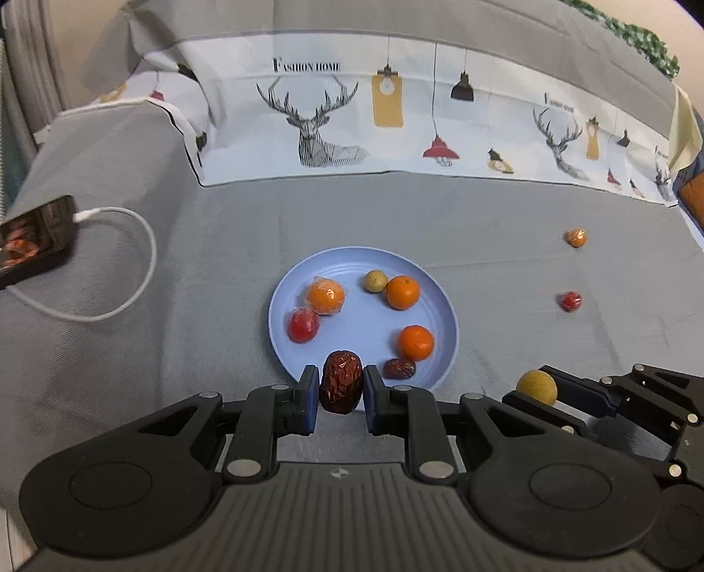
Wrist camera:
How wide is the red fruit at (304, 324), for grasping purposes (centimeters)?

3 centimeters.

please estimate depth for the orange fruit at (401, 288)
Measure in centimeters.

36 centimeters.

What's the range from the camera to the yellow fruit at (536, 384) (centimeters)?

16 centimeters.

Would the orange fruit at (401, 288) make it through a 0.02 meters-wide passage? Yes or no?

No.

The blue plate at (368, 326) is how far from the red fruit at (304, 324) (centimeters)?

7 centimeters.

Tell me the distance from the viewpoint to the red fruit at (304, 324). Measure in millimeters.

325 millimeters.

